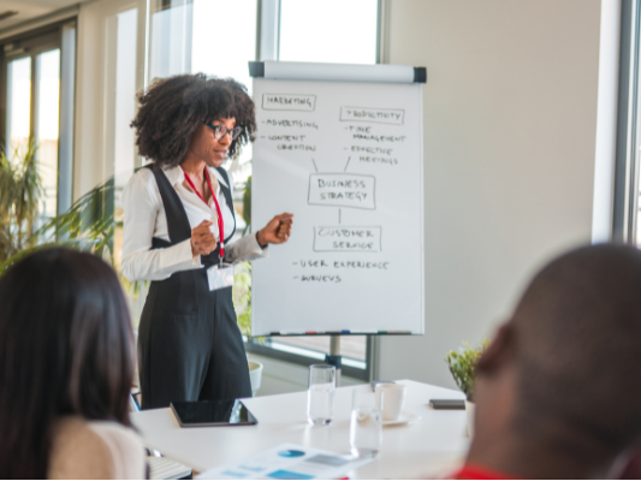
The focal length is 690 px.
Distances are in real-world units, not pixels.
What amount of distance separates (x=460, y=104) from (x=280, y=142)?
918 millimetres

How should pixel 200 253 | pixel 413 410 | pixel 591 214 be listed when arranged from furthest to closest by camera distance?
1. pixel 591 214
2. pixel 200 253
3. pixel 413 410

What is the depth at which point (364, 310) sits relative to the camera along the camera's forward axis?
2964 mm

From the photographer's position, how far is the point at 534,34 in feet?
9.67

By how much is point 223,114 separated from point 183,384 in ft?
3.11

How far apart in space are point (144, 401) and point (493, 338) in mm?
1996

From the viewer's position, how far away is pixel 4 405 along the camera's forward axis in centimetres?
92

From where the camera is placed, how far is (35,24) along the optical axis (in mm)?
4543

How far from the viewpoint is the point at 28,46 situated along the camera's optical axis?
15.0 ft

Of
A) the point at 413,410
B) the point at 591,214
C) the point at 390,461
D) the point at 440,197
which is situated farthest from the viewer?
the point at 440,197

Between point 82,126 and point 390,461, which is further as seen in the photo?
point 82,126

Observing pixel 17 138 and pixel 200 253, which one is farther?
pixel 17 138

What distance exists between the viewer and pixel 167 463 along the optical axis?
6.90ft

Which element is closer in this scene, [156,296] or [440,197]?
[156,296]

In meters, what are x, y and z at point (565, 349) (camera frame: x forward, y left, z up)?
(0.48, -0.17, -0.08)

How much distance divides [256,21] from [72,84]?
1282mm

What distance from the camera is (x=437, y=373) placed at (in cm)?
332

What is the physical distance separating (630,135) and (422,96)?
0.98 metres

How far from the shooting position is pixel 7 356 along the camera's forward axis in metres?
0.91

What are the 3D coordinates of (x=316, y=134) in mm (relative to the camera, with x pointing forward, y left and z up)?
(2987, 14, 459)

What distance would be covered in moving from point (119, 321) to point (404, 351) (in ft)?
8.60

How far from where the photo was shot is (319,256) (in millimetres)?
2954

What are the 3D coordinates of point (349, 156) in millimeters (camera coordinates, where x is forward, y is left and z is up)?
(2988, -126, 361)
